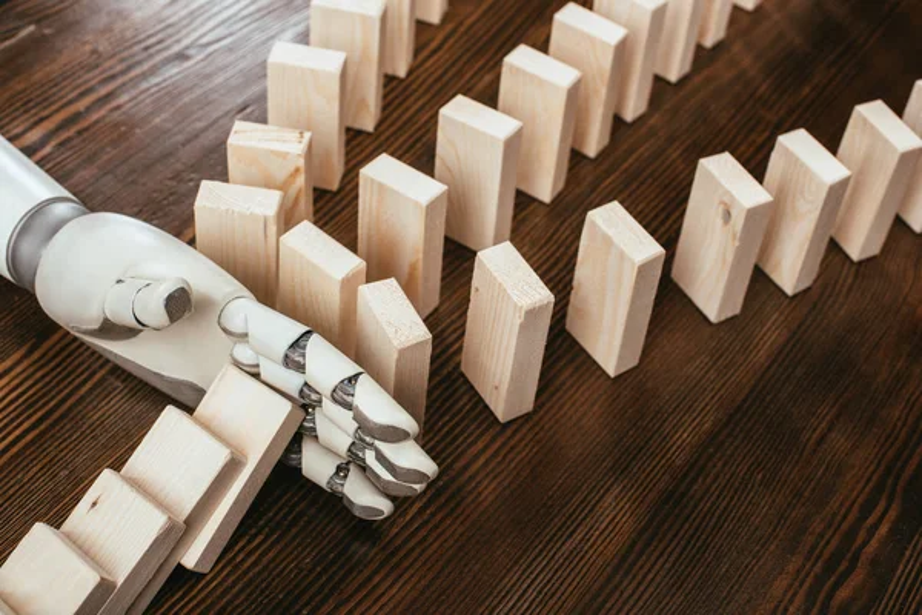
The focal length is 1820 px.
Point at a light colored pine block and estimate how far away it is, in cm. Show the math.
Location: (251, 440)
Endpoints: (208, 571), (258, 382)
Size in pixels = √((258 - 208)² + (571 - 382)²) = 196 px
Physical size ≈ 8.3 cm
Distance from the camera = focal length · physical size / size in pixels = 1820 · 8.3 / 196 = 77.1 cm
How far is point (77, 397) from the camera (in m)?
0.83
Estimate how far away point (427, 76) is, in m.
1.00
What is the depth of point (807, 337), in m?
0.89
